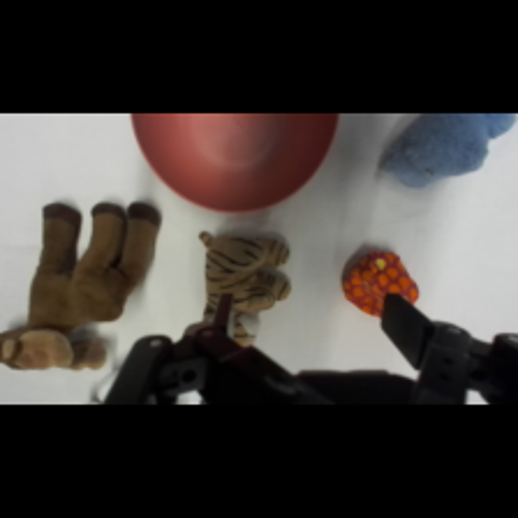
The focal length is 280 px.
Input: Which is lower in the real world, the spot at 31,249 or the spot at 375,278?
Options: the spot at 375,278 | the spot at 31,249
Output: the spot at 31,249
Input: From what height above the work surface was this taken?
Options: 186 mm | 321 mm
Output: 321 mm
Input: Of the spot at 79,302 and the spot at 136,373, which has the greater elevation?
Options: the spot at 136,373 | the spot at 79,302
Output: the spot at 136,373
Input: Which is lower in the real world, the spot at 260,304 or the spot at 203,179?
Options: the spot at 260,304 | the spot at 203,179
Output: the spot at 203,179
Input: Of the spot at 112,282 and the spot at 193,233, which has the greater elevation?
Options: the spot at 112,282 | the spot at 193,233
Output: the spot at 112,282
